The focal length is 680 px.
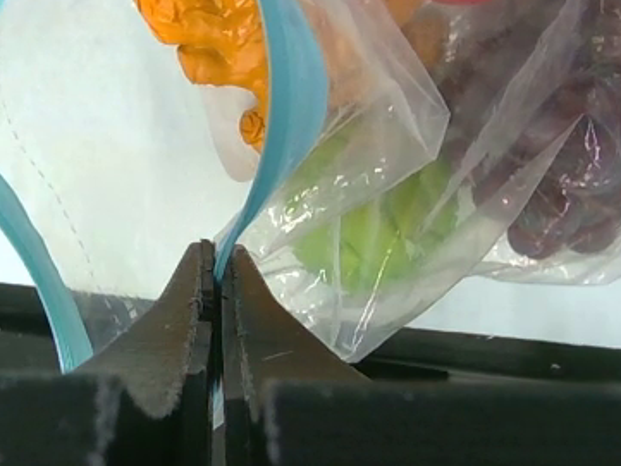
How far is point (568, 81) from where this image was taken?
0.688 feet

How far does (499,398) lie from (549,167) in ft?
0.66

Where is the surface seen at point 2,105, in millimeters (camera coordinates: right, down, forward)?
(-175, -71, 352)

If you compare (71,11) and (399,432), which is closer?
(399,432)

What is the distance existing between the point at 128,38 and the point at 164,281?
15.0cm

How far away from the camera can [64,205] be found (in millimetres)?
382

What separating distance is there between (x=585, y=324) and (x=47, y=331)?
1.088ft

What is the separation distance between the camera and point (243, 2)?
254mm

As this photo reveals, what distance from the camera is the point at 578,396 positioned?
0.04m

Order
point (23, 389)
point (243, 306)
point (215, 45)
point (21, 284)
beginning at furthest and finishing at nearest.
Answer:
1. point (21, 284)
2. point (215, 45)
3. point (243, 306)
4. point (23, 389)

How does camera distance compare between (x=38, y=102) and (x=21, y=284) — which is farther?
(x=21, y=284)

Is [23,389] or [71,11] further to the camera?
[71,11]

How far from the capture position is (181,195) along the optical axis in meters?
0.36

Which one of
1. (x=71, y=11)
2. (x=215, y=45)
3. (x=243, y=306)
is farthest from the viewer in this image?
(x=71, y=11)

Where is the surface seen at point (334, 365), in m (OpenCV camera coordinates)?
(0.002, 0.016, 0.083)

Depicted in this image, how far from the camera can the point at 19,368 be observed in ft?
1.56

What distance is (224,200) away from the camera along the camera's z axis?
1.174ft

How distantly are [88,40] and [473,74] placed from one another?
20.6cm

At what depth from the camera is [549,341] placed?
1.150ft

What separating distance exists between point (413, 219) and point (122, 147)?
0.613ft

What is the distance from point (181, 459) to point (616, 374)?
350mm

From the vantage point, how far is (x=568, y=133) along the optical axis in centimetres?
21.6

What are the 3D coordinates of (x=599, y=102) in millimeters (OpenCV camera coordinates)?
(87, -40, 214)
